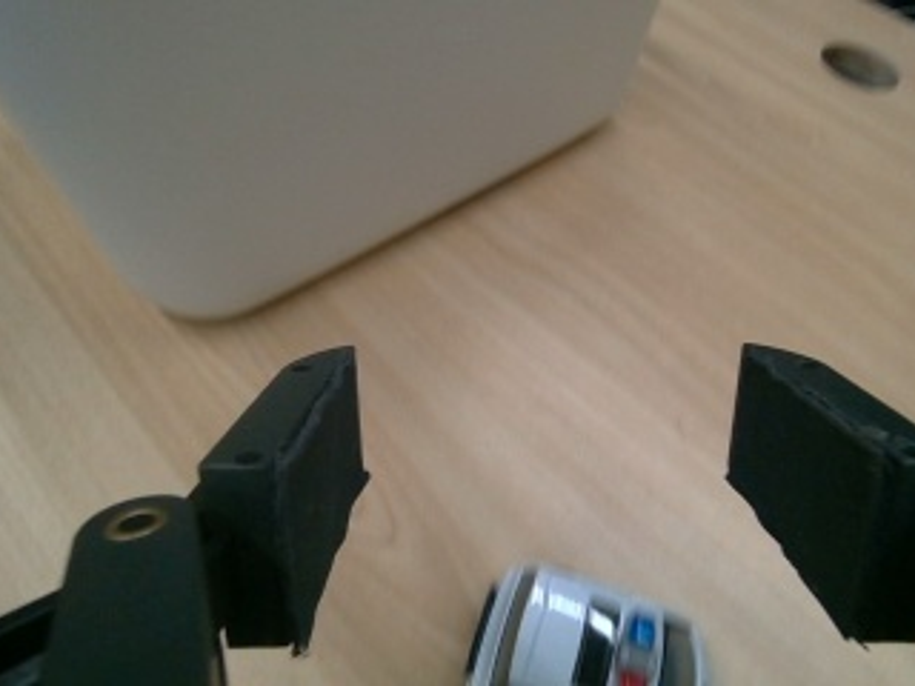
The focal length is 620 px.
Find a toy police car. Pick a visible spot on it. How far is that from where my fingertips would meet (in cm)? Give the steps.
Where the fingertips would meet: at (542, 379), depth ≈ 11.2 cm
Toy police car: at (567, 633), depth ≈ 14.4 cm
Ahead = object depth - fingertip depth = 14.4 - 11.2 = 3.2 cm
Right of the fingertips ≈ 0.8 cm
Down from the fingertips ≈ 6.1 cm
Distance = √(ahead² + right² + down²) = √(3.2² + 0.8² + 6.1²) = 6.9 cm
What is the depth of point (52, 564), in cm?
17.4
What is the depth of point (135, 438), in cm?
19.7
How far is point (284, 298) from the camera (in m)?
0.23
